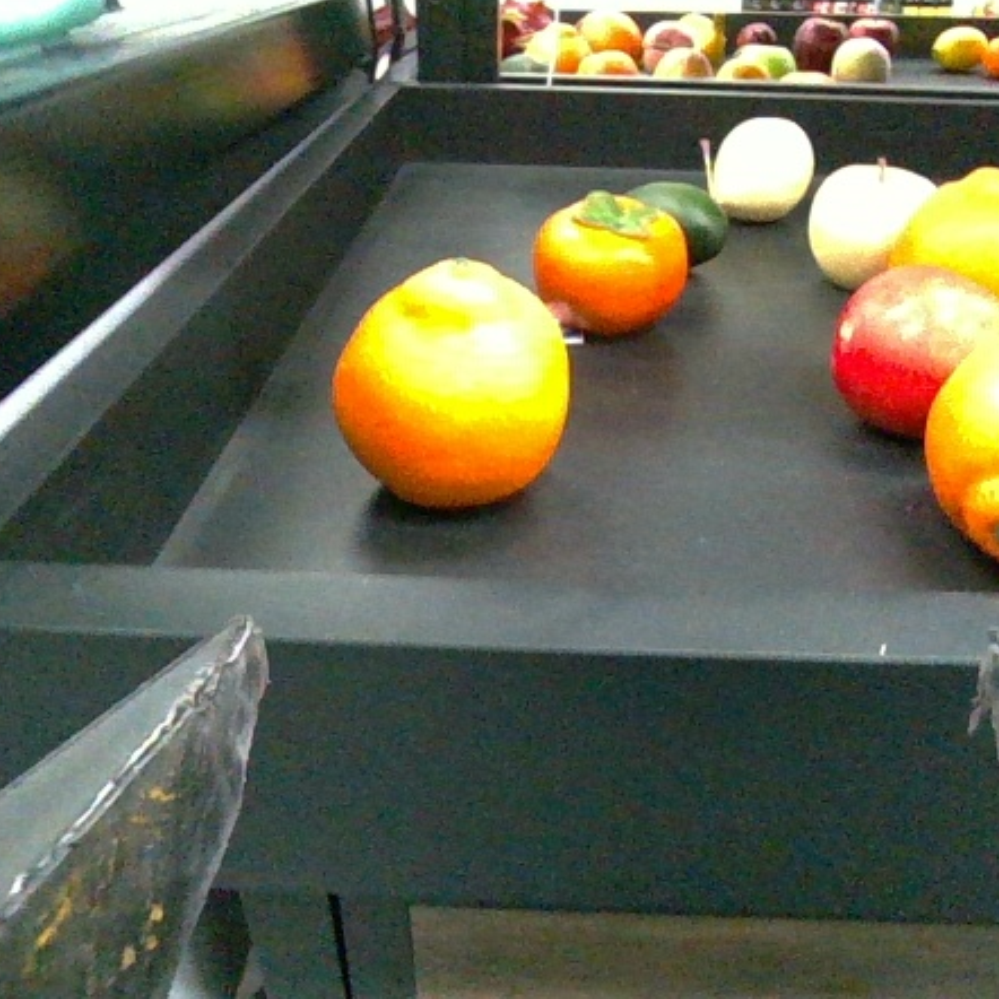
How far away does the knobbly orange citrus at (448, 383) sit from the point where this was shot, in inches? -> 12.3in.
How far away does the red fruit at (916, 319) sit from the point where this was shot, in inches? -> 14.9in.
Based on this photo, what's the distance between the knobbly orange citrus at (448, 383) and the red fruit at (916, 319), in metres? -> 0.204m.
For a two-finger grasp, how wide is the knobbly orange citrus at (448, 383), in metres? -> 0.090m.
